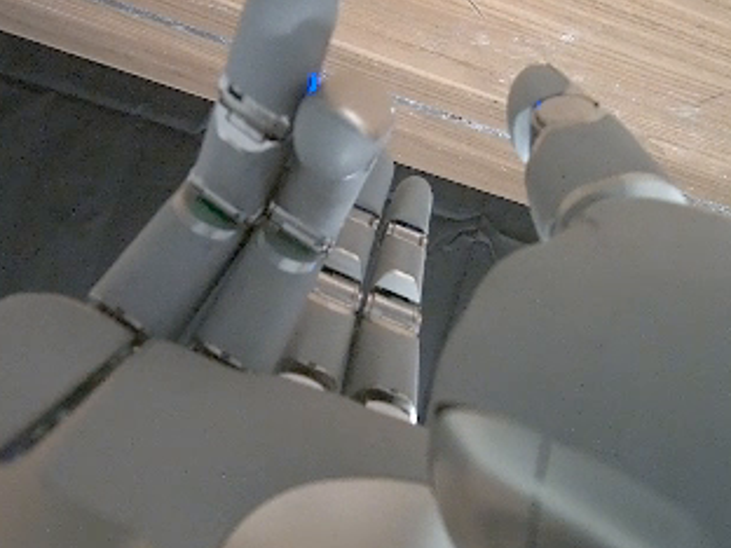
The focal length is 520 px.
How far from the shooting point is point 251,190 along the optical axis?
10.0 centimetres

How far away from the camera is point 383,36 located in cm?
36.6

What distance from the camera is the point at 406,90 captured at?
0.45 m

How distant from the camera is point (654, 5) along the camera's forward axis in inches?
9.93

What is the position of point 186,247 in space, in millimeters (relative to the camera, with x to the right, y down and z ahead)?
(-33, -5, 94)

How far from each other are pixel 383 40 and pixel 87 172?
0.50 meters

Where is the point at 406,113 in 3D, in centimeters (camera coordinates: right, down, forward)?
(4.0, -14.9, 51.7)

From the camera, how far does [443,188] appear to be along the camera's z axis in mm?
750

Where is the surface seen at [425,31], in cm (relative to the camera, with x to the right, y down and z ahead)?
(3.9, -14.9, 34.2)

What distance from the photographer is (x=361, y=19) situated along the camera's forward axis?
34.9 centimetres

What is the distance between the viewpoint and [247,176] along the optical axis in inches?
3.87

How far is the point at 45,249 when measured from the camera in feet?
2.24

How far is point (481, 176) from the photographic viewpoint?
2.230 feet
